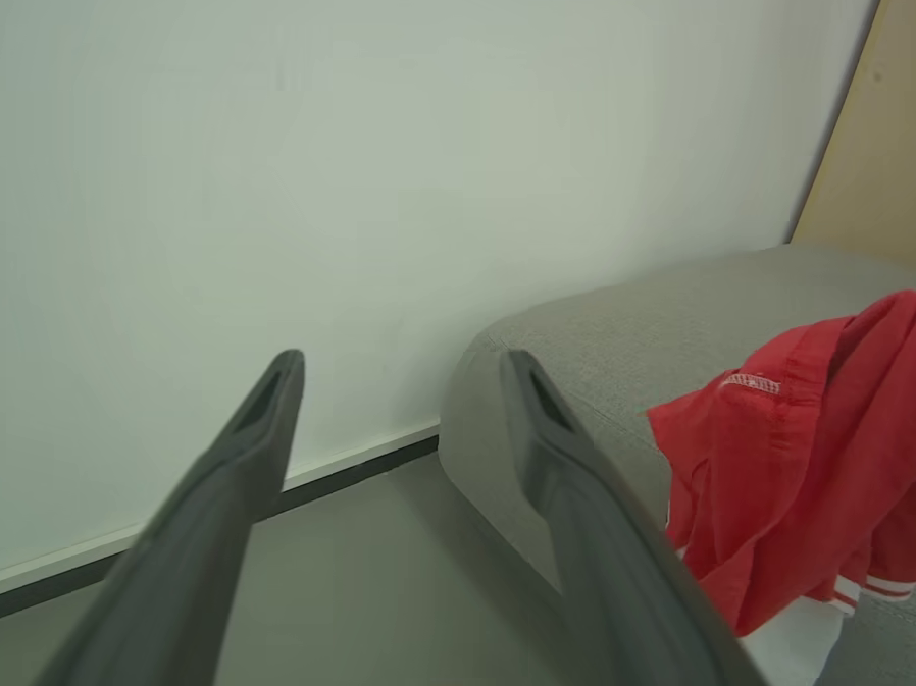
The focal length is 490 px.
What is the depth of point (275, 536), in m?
0.69
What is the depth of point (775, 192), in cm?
117.5
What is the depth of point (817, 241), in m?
1.13
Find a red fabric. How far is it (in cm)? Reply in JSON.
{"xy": [826, 445], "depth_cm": 23.5}
